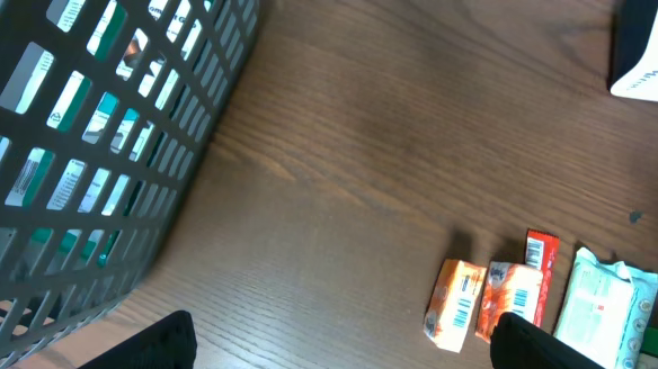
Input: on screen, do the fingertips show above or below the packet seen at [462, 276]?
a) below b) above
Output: a
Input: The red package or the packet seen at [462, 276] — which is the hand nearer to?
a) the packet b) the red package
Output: a
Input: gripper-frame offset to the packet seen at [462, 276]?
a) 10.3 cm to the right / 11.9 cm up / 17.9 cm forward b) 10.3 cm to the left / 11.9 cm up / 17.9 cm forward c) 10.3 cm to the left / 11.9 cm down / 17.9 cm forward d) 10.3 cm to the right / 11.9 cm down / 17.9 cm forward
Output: d
